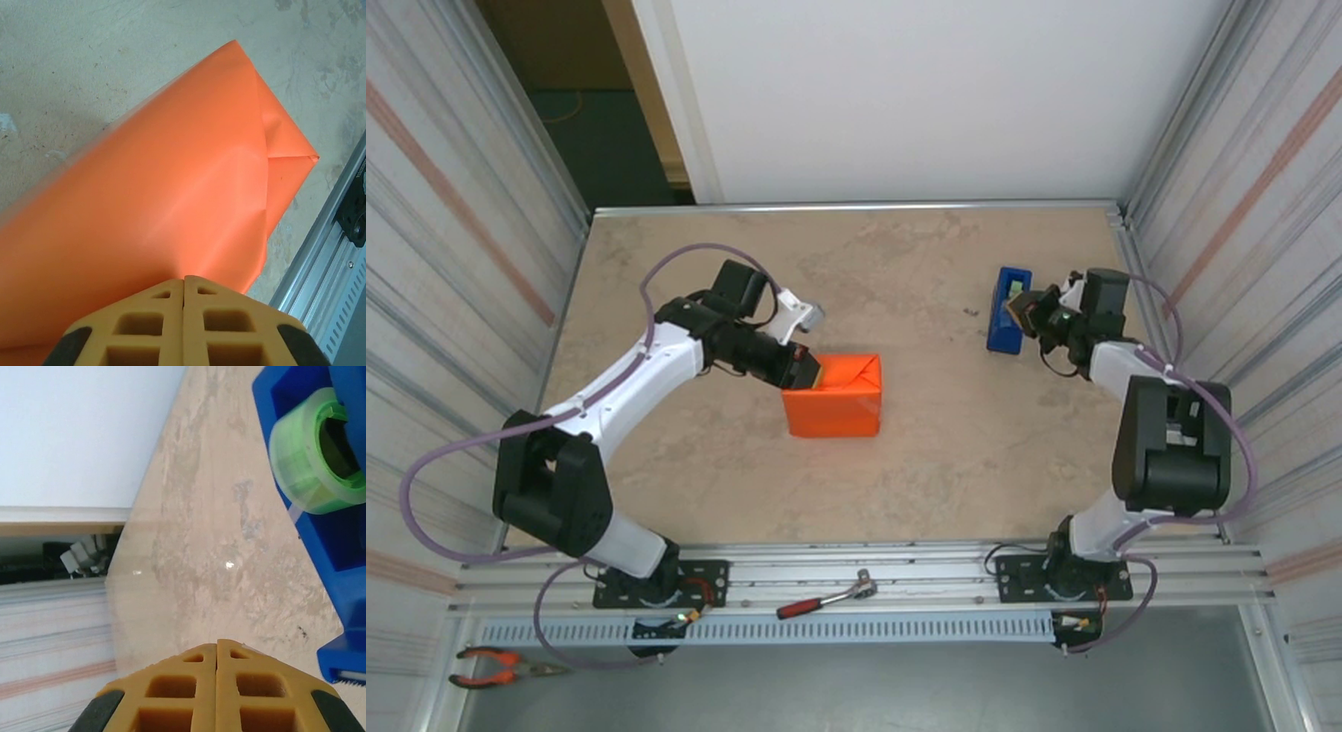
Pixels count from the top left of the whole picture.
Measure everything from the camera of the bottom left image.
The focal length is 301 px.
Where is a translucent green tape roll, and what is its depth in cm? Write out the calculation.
Location: (318, 457)
Opposite edges: (297, 406), (332, 512)
Size in pixels = sqrt((332 - 297)**2 + (512 - 406)**2) = 112 px
True size ~ 4.2 cm
Distance from the camera = focal length * true size / size in pixels = 301 * 4.2 / 112 = 11.3 cm
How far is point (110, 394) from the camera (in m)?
0.45
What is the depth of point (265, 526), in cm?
25.0
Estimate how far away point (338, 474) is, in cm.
10.8
